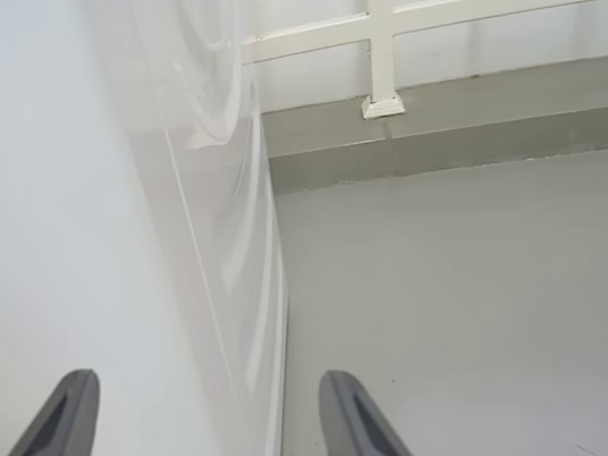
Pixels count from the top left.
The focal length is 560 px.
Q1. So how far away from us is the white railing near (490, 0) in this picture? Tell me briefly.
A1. Depth: 40.2 inches.

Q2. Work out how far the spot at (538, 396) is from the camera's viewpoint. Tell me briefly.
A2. Depth: 22.3 inches.

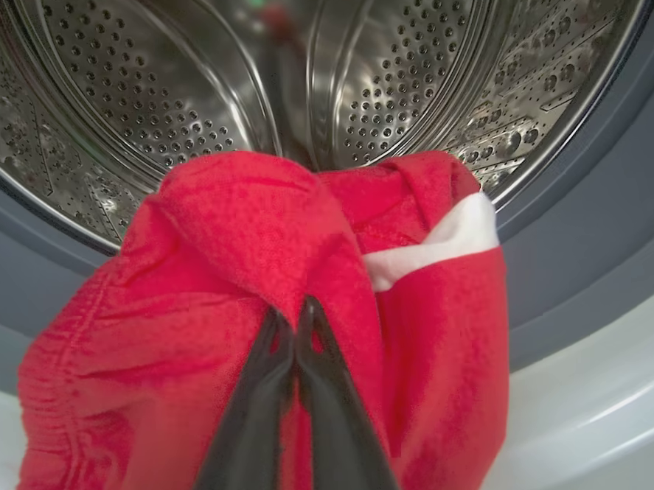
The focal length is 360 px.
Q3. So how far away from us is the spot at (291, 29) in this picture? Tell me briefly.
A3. Depth: 14.3 inches.

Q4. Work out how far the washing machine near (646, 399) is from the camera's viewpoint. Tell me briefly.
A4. Depth: 6.1 inches.

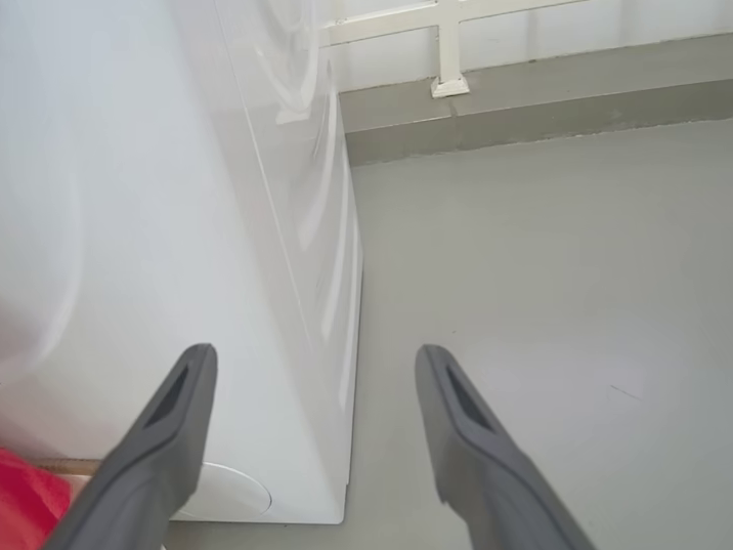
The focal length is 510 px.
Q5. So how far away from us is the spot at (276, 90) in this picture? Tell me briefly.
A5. Depth: 13.0 inches.

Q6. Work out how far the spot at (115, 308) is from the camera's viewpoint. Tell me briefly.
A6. Depth: 10.7 inches.

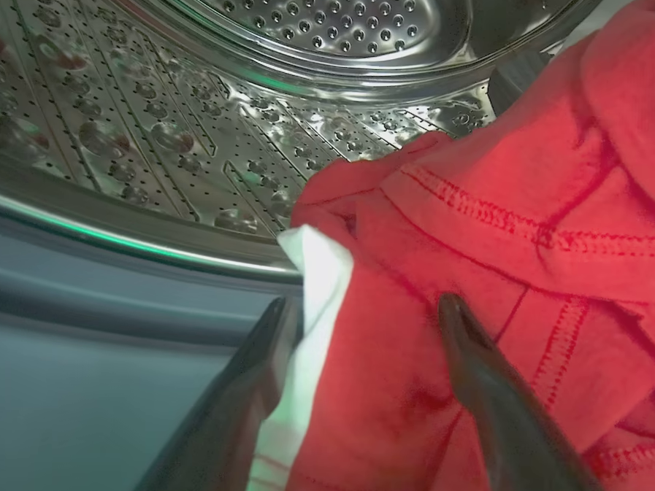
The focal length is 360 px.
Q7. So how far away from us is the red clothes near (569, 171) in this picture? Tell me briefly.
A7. Depth: 3.3 inches.

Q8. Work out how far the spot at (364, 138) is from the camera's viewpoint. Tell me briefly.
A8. Depth: 11.9 inches.

